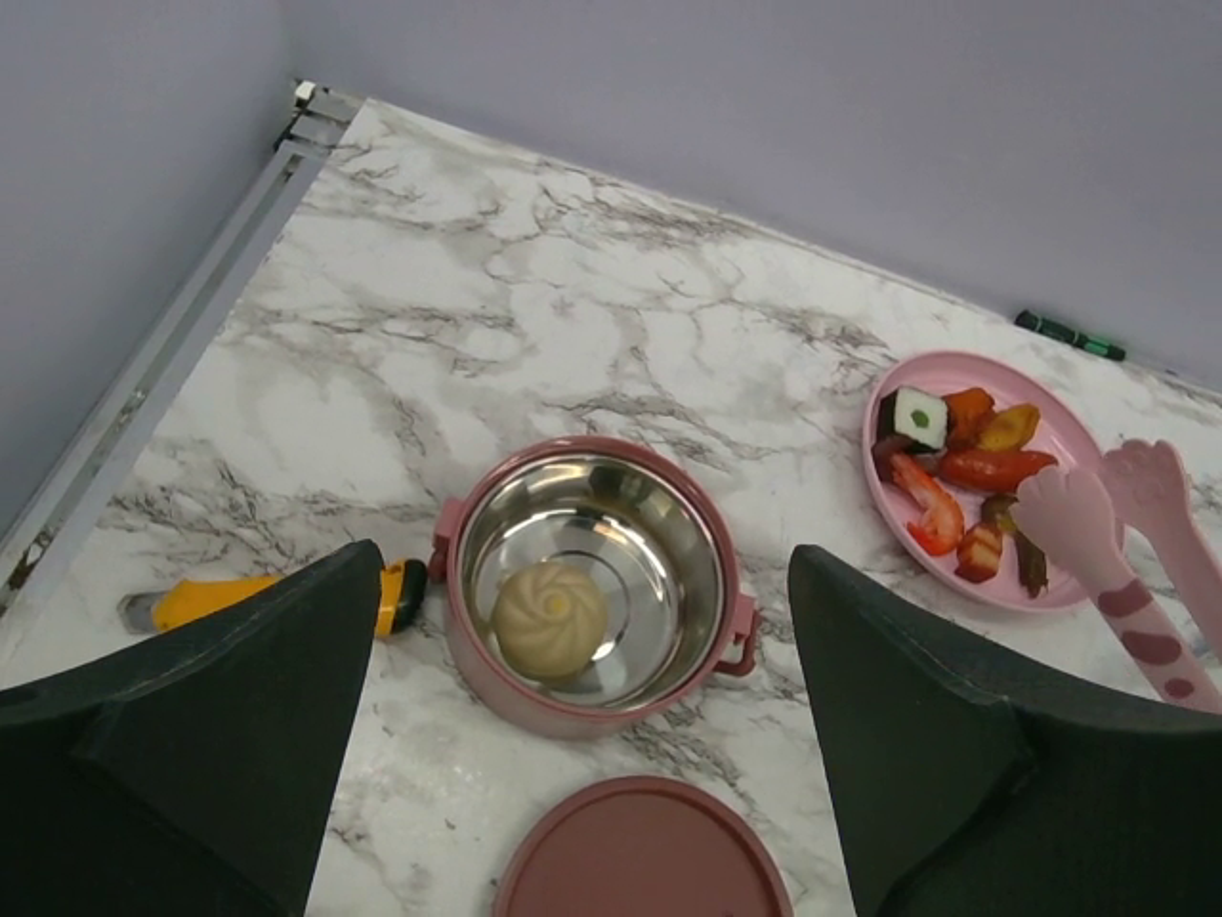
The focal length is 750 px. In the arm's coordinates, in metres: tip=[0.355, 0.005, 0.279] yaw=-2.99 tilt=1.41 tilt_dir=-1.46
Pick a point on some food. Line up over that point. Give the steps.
Food: at (548, 612)
Where the gripper would land: (476, 767)
Error right in the picture ≈ 0.027 m
Error up in the picture ≈ 0.068 m
Picture right, in the arm's axes = (cos(yaw), sin(yaw)) = (cos(-2.99), sin(-2.99)) = (-0.989, -0.151)
Picture up, in the arm's axes = (-sin(yaw), cos(yaw)) = (0.151, -0.989)
Move = error right × picture right + error up × picture up = 0.027 × (-0.989, -0.151) + 0.068 × (0.151, -0.989) = (-0.016, -0.071) m
Target = tip + move = (0.355, 0.005) + (-0.016, -0.071) = (0.339, -0.066) m
Distance to move = √((-0.016)² + (-0.071)²) = 0.073 m
Lined up before moving (within 0.02 m)? 0.073 ≥ 0.02, so no
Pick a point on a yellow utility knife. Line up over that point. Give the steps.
Yellow utility knife: at (149, 612)
Where the gripper would land: (476, 767)
Error right in the picture ≈ -0.165 m
Error up in the picture ≈ 0.065 m
Picture right, in the arm's axes = (cos(yaw), sin(yaw)) = (cos(-2.99), sin(-2.99)) = (-0.989, -0.151)
Picture up, in the arm's axes = (-sin(yaw), cos(yaw)) = (0.151, -0.989)
Move = error right × picture right + error up × picture up = -0.165 × (-0.989, -0.151) + 0.065 × (0.151, -0.989) = (0.173, -0.039) m
Target = tip + move = (0.355, 0.005) + (0.173, -0.039) = (0.528, -0.034) m
Distance to move = √(0.173² + (-0.039)²) = 0.177 m
Lined up before moving (within 0.02 m)? 0.177 ≥ 0.02, so no
